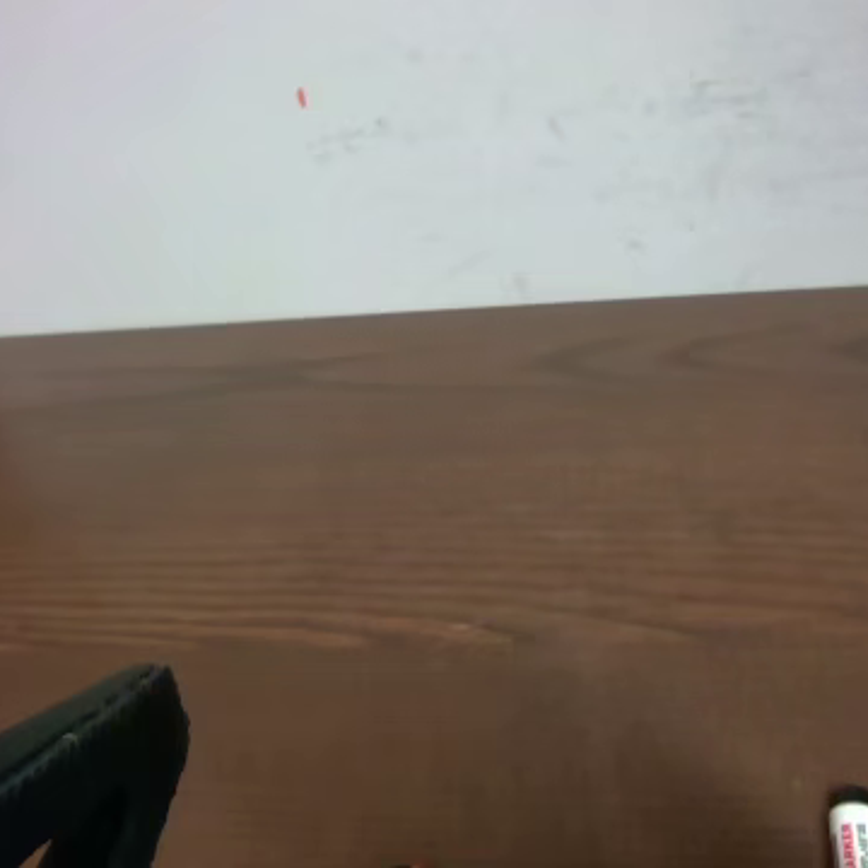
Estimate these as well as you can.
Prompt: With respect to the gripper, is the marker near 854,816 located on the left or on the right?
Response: Right.

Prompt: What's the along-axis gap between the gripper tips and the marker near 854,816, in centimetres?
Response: 9.2 cm.

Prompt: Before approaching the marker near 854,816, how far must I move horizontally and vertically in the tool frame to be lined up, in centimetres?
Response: 9.6 cm right, 13.7 cm down.

